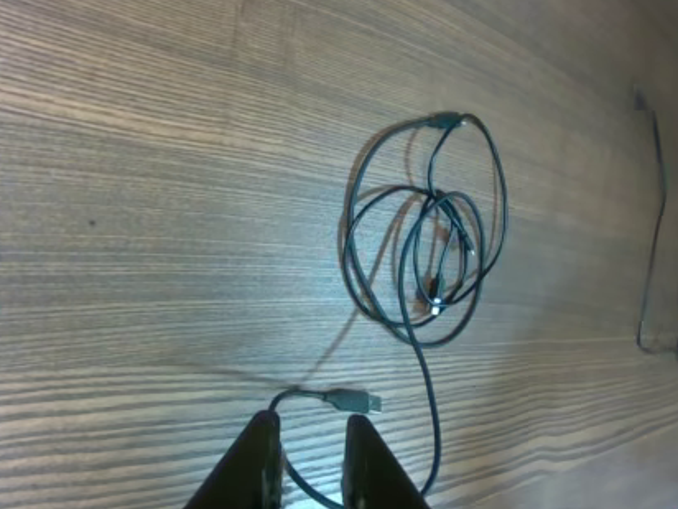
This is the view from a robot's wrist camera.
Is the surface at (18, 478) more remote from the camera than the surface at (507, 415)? No.
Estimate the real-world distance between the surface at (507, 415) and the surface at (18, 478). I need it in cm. 41.7cm.
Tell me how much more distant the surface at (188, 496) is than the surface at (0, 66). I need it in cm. 7.7cm.
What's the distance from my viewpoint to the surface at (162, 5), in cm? 27.5cm.
